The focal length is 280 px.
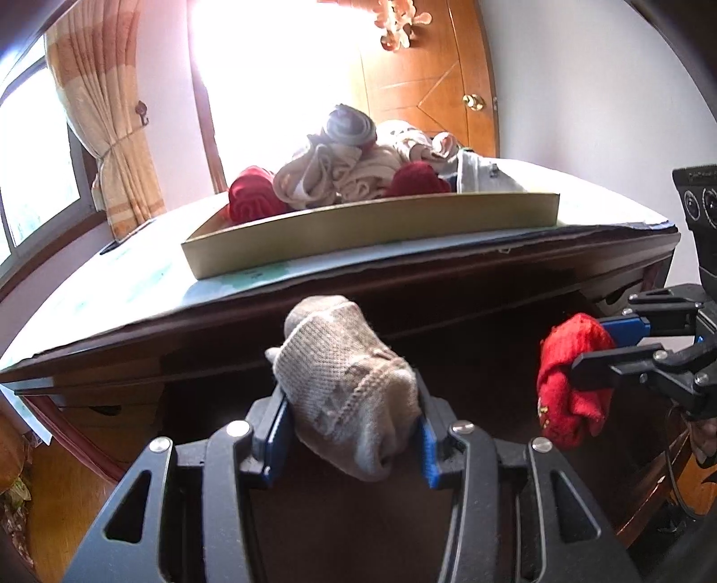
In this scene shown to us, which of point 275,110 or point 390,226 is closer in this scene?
point 390,226

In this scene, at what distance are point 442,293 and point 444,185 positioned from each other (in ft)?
0.35

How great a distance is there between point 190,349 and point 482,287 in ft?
0.67

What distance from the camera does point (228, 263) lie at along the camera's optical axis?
0.18 metres

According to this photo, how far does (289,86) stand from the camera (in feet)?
3.65

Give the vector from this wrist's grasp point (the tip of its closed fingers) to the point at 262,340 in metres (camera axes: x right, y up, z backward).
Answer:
(-0.055, 0.013, -0.035)

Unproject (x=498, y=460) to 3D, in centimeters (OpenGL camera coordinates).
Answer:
(4.4, -4.6, -6.4)

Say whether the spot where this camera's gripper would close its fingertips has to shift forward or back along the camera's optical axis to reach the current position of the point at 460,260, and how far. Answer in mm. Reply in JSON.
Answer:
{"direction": "forward", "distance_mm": 35}

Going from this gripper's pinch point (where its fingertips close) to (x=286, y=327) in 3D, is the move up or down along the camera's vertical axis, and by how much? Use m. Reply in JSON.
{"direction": "up", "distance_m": 0.025}

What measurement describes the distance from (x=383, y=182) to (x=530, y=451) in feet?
0.90

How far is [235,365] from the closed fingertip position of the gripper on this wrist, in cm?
9.7

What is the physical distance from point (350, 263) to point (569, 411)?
5.92 inches

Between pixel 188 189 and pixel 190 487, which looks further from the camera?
pixel 188 189

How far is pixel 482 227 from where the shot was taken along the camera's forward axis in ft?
0.62

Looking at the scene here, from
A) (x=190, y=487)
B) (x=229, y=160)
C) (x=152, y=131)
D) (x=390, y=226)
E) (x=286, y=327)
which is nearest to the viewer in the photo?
(x=190, y=487)

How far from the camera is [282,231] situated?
0.17 m

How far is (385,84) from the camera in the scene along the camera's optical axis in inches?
39.73

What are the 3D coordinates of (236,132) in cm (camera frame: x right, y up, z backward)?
(-58.0, 88.4, -110.0)

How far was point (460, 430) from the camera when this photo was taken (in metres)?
0.08

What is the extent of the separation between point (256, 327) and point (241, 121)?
1424mm

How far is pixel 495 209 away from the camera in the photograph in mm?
181

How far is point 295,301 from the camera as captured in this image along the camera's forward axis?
0.507 ft

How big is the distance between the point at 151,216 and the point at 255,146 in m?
0.65

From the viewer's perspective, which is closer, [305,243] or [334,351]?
[334,351]

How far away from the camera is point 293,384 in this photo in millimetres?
99

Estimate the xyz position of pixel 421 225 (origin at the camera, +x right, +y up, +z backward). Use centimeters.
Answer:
(5.0, 5.7, -18.4)

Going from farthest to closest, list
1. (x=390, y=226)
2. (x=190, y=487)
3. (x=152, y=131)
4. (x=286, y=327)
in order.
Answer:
(x=152, y=131)
(x=390, y=226)
(x=286, y=327)
(x=190, y=487)
